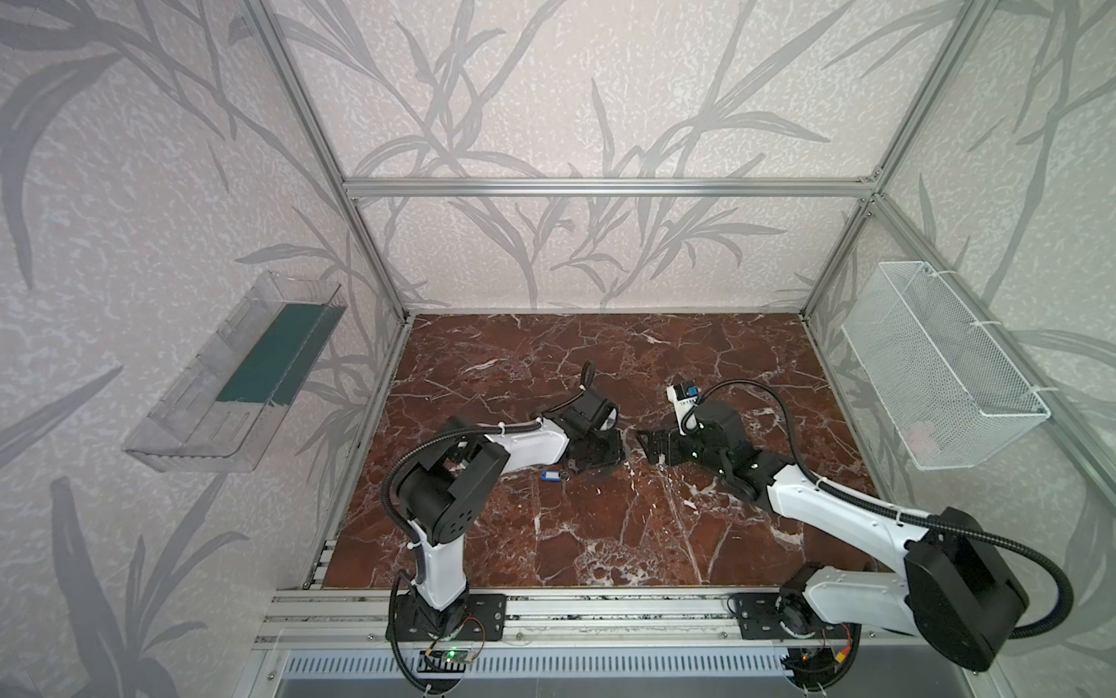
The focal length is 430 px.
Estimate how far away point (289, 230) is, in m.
0.831
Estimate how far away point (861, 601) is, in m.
0.552
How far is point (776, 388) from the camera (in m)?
1.080
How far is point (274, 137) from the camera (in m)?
0.788
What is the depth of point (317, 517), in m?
0.899
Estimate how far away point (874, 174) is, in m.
0.958
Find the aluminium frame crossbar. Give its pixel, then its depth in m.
(843, 188), 0.973 m
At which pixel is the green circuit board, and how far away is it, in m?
(446, 655), 0.717 m
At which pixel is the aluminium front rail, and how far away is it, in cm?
(292, 618), 76.4 cm
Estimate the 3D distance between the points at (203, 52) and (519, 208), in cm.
57.8
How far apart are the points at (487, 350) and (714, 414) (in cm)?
68.1
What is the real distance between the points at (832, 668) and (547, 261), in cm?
102.6
